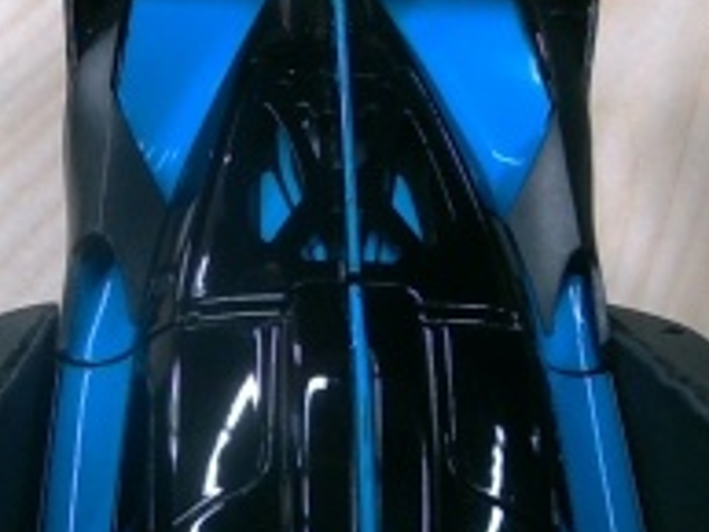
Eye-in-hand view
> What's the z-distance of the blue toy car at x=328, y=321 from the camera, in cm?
Around 8.1 centimeters.
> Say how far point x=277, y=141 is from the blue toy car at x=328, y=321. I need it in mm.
Roughly 21 millimeters.
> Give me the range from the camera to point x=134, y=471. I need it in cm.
Looks like 7.5 centimeters.
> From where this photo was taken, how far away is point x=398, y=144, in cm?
Approximately 8.9 centimeters.
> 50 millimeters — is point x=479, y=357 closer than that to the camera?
No
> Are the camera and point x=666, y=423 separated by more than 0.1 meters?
No
